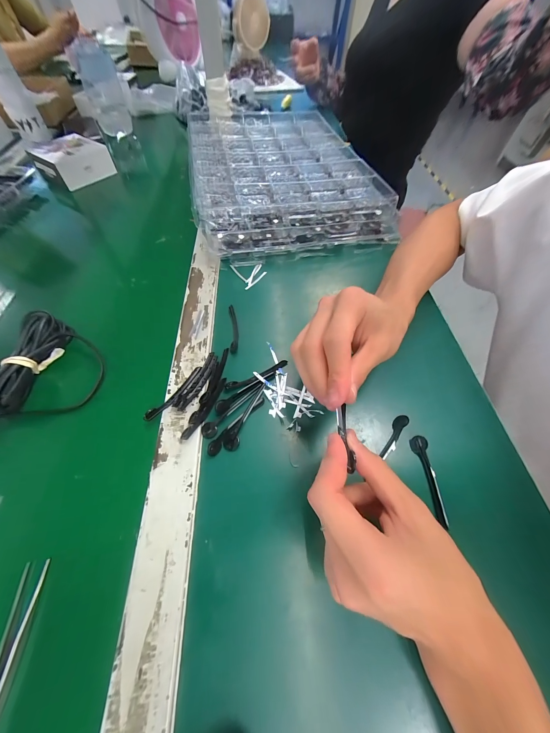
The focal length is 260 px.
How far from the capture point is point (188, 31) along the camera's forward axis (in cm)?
90.8

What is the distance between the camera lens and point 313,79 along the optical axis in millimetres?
699

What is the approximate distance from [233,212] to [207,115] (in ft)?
1.396

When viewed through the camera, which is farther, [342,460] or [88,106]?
[88,106]

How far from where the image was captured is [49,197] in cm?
54.9

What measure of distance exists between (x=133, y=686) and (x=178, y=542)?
0.244 feet

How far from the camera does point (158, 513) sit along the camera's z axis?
0.206m

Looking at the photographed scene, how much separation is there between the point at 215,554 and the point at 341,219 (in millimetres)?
457

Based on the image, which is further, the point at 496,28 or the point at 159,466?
the point at 496,28

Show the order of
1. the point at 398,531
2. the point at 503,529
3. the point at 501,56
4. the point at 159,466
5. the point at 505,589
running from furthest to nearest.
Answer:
the point at 501,56, the point at 503,529, the point at 505,589, the point at 159,466, the point at 398,531

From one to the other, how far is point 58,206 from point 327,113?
2.577 feet

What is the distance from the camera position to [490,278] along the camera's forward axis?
32.6cm

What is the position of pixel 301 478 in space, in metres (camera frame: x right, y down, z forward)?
(0.024, 0.102, 0.232)

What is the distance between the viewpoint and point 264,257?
0.387m

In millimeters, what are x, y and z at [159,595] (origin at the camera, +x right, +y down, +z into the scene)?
(-81, 161, 179)

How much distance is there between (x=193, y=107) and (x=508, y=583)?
1.110m

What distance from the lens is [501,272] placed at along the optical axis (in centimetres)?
31.0

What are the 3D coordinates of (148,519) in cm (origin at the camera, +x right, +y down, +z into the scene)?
(-10.1, 12.2, 20.4)

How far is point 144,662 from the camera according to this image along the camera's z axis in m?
0.162

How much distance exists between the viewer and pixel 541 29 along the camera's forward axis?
37.2 cm

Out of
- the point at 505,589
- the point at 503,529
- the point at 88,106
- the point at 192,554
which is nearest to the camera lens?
the point at 192,554

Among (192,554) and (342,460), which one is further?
(192,554)

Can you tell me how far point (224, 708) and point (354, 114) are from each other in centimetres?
118.0
